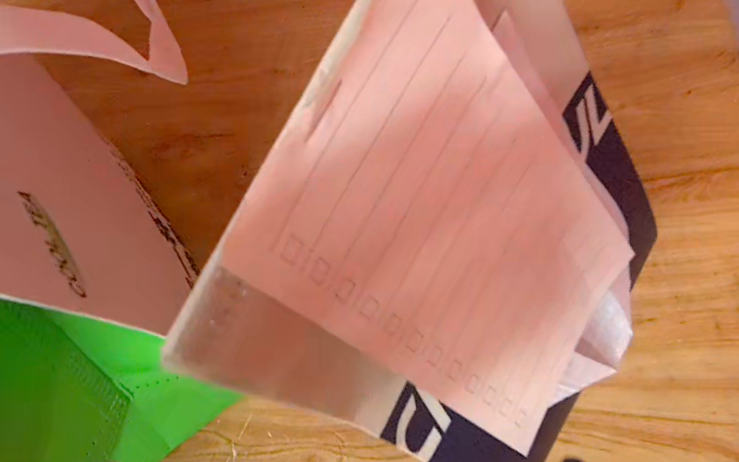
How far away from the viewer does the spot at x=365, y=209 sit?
11.7 centimetres
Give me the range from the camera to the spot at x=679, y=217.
33.6 centimetres
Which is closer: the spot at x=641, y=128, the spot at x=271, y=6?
the spot at x=641, y=128
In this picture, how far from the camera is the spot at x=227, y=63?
41.1 centimetres
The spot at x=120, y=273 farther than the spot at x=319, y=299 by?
9.8 centimetres
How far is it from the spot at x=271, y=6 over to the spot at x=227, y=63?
5.2 centimetres
